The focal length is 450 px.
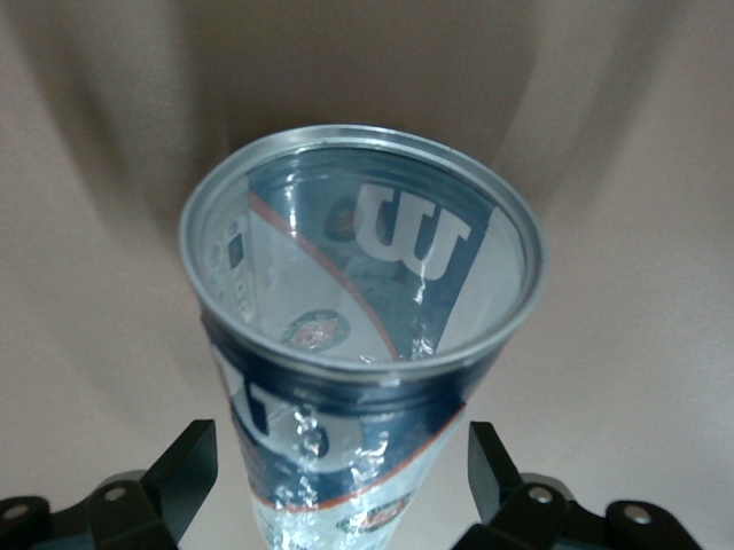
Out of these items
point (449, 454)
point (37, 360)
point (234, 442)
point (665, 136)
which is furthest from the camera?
point (449, 454)

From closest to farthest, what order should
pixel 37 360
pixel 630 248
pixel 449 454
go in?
pixel 630 248 < pixel 37 360 < pixel 449 454

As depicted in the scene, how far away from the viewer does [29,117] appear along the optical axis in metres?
0.11

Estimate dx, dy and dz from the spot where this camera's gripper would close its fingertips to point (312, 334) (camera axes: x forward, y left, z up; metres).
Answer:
(0.008, 0.012, 0.041)

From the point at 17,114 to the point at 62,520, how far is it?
0.10 metres

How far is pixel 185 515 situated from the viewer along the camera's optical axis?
126 millimetres

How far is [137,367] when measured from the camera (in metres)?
0.20

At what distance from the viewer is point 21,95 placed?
10.8 cm

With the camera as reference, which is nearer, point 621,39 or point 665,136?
point 621,39

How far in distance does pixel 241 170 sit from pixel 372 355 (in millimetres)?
99

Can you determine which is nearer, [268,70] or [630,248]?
[268,70]

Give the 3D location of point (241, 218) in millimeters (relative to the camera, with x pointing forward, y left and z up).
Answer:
(116, 34, 16)

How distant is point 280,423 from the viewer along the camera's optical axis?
0.09m

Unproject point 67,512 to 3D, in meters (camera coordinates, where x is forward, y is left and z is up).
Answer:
(0.106, 0.073, -0.056)

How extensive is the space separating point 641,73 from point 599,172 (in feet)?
0.10

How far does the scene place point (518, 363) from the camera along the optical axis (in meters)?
0.21

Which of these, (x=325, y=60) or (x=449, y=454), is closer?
(x=325, y=60)

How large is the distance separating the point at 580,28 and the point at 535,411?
0.21 meters

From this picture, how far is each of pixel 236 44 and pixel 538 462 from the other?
12.45 inches

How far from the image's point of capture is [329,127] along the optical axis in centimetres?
11.5

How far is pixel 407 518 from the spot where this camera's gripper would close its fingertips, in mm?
273

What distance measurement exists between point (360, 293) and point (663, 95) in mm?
109

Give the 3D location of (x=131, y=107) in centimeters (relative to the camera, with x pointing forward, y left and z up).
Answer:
(11.2, 6.1, 4.4)

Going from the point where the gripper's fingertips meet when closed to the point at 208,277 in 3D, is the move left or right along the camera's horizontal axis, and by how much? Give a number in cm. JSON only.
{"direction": "left", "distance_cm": 2.6}

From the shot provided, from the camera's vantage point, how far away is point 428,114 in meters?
0.12

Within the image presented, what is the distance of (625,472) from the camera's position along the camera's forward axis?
343 mm

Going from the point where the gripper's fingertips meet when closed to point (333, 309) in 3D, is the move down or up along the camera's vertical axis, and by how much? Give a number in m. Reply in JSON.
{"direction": "up", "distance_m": 0.051}
